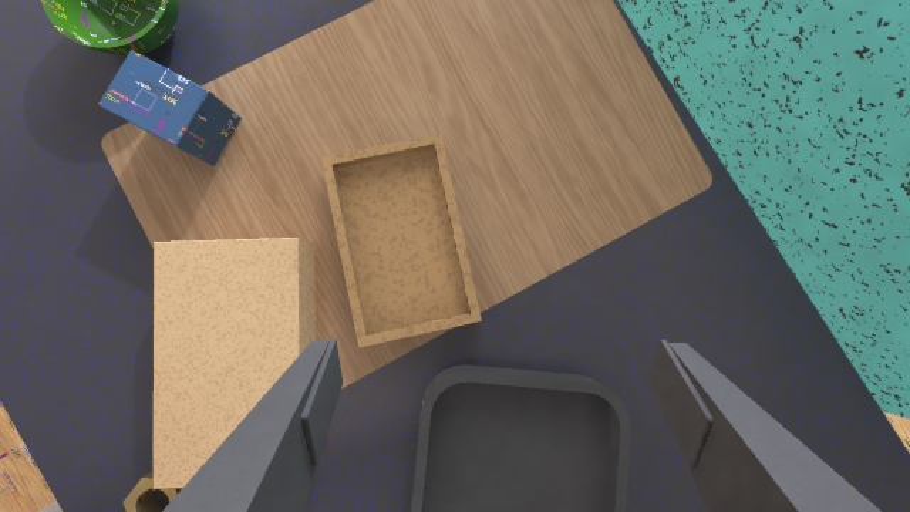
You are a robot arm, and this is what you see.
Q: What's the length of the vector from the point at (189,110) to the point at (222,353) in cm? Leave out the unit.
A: 17.3
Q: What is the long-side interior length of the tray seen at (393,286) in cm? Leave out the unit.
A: 13.7
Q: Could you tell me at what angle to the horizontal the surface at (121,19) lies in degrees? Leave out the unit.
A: 0
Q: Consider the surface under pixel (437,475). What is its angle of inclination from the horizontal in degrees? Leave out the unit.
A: 0
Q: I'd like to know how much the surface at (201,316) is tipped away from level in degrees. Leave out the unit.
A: 0
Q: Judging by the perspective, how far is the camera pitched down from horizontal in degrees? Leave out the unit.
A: 86
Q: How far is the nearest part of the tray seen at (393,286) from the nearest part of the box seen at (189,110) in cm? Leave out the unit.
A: 8.0
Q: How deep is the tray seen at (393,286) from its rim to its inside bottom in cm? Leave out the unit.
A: 1.3
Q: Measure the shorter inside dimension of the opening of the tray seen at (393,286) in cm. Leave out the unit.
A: 8.2
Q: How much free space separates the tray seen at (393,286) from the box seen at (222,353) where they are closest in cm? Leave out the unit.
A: 2.3
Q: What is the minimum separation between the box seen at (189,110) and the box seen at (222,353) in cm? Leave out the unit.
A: 6.5
